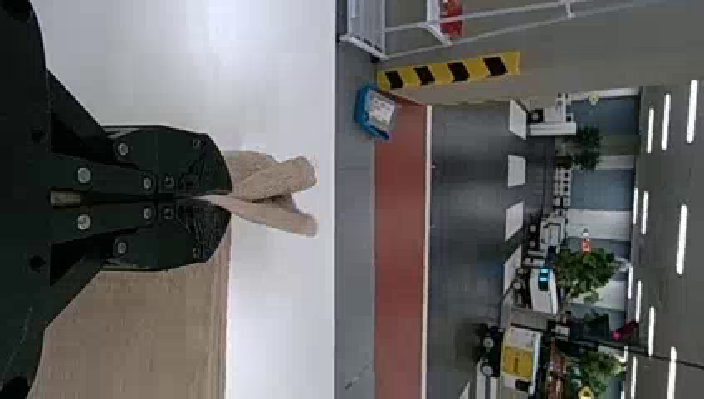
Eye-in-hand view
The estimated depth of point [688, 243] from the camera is 20.3 feet.
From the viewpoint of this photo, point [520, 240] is 24.7 feet away.
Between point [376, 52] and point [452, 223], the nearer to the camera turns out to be point [376, 52].
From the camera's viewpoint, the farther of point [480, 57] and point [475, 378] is point [475, 378].
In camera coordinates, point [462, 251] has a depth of 13.3 feet.
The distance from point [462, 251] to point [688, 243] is 16.6 feet.
